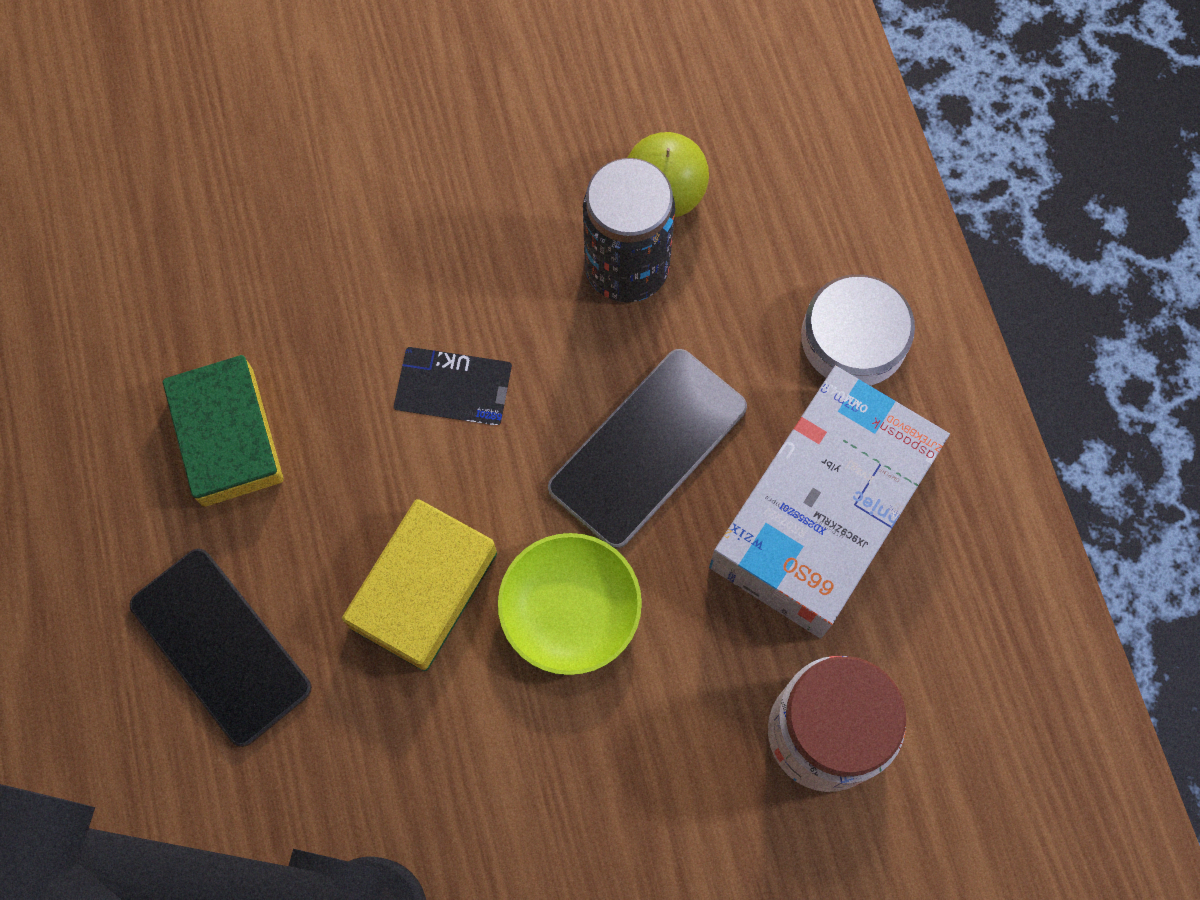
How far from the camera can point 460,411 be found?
1135 mm

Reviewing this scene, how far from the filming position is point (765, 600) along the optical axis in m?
1.08

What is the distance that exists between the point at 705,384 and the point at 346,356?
0.940ft

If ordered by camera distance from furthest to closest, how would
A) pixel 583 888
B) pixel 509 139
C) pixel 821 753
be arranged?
pixel 509 139 > pixel 583 888 > pixel 821 753

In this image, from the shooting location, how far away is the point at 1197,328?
6.479 feet

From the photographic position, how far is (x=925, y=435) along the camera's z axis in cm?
106.8

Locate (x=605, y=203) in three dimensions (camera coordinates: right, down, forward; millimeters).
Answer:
(4, -180, 1055)

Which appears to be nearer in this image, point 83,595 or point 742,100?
point 83,595

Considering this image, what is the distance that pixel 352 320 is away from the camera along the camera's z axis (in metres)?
1.16

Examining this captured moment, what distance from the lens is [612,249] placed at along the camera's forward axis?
1070mm

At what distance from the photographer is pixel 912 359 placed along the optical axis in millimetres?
1148

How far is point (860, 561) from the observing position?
40.92 inches

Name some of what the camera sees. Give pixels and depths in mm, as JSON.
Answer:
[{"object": "can", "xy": [858, 328], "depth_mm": 1118}]

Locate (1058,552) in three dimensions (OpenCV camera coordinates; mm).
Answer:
(349, 78, 1099)

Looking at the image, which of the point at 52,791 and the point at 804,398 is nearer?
the point at 52,791

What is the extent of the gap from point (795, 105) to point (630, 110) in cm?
13.9

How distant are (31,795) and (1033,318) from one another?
1694mm

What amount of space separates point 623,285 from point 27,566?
50.4 centimetres
